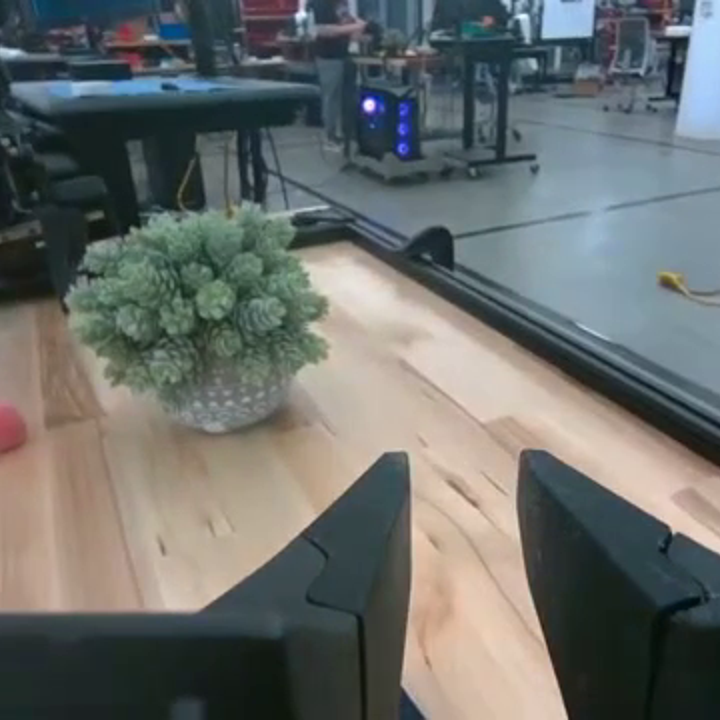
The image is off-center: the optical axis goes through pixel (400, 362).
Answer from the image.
**Question:** Express the location of the potted plant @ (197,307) relative to the camera as a 3D vector in millimeters, with the axes being x right, y down, z forward.
**Answer:** (-112, -30, 353)

